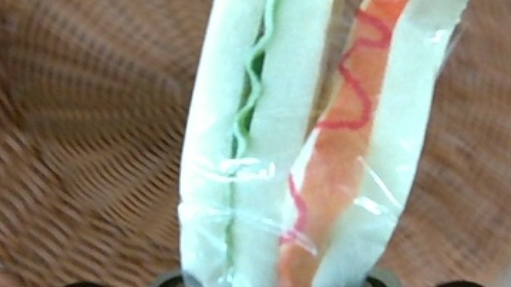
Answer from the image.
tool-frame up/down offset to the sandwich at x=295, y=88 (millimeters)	up: 58
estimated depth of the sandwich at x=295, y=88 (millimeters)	103
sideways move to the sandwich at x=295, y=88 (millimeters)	right: 6
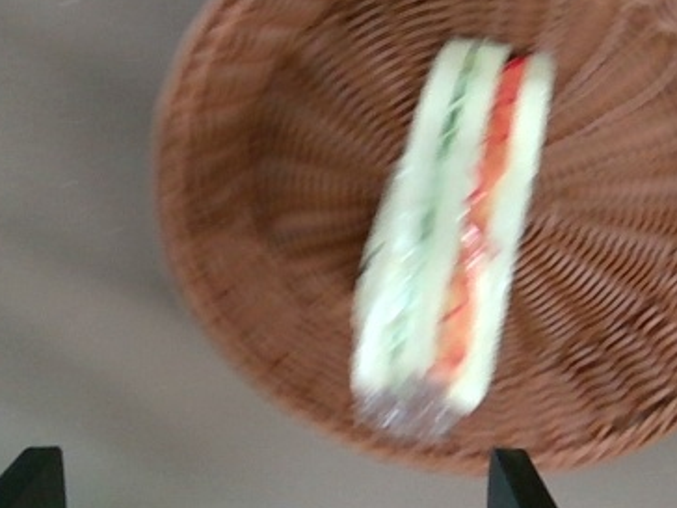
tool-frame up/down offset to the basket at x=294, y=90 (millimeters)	up: 86
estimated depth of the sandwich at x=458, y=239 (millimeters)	278
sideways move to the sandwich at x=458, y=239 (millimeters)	right: 60
